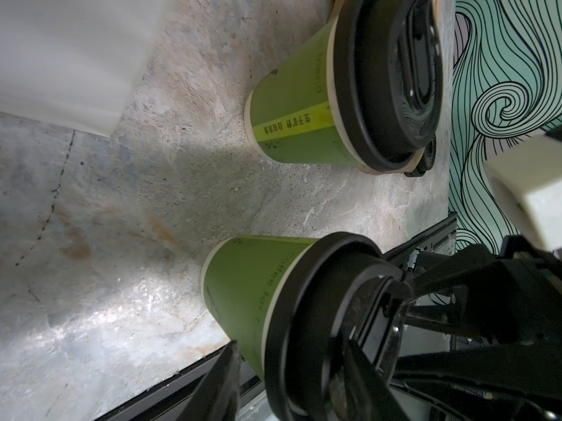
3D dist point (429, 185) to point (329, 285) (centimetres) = 48.0
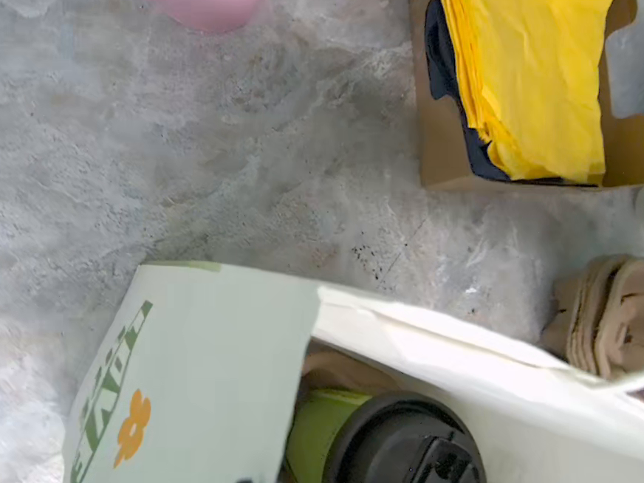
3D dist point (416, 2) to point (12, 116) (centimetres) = 33.8
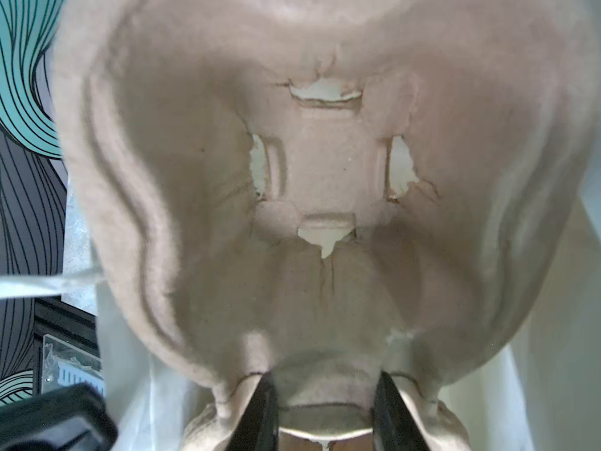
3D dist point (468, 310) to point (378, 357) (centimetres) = 2.8
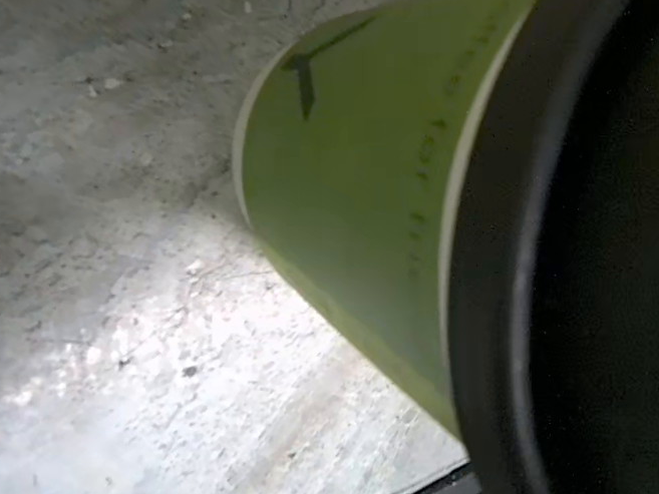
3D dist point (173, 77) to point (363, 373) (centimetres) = 8.8
